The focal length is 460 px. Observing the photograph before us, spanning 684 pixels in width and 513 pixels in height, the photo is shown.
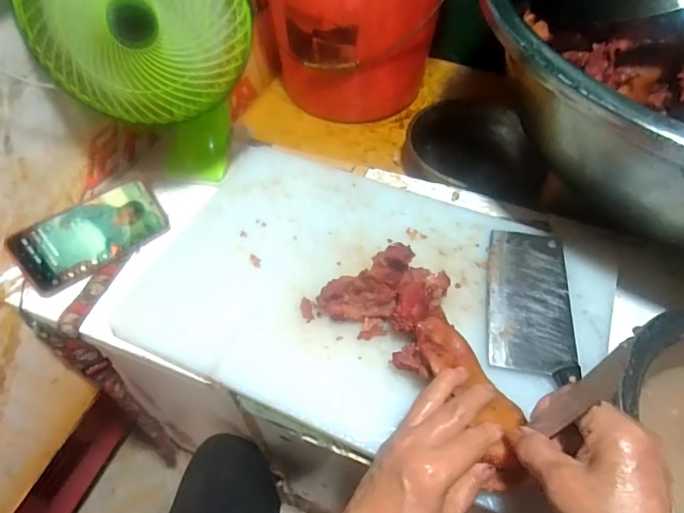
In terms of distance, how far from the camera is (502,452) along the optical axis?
34.8 centimetres

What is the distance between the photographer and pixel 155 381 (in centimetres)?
75.2

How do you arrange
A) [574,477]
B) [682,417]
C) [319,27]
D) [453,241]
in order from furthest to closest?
[319,27] → [453,241] → [682,417] → [574,477]

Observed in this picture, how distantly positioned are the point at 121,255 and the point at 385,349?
34.4cm

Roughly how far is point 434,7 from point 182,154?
44.4 cm

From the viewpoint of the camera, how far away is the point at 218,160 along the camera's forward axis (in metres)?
0.651

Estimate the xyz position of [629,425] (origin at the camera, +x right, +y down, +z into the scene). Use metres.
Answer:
(0.172, 0.101, 0.273)

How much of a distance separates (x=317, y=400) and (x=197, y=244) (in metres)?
0.241

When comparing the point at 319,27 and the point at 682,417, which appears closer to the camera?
the point at 682,417

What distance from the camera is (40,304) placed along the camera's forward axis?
53.3 centimetres

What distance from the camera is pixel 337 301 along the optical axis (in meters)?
0.473

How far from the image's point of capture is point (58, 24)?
42.4 centimetres

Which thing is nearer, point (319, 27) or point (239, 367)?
point (239, 367)

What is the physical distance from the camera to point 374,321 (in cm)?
47.6

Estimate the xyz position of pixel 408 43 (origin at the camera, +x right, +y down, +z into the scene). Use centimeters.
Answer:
(10.9, -34.7, 74.1)

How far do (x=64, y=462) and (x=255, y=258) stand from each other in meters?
0.664

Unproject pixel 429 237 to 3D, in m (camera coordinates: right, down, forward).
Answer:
(0.106, -0.023, 0.553)

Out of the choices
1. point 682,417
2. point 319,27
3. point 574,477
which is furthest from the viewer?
point 319,27

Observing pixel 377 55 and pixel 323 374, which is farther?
pixel 377 55

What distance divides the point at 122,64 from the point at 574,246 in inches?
21.11

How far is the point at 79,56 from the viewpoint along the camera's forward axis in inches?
17.16

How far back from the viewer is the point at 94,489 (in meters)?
1.014

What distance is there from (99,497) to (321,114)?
952mm
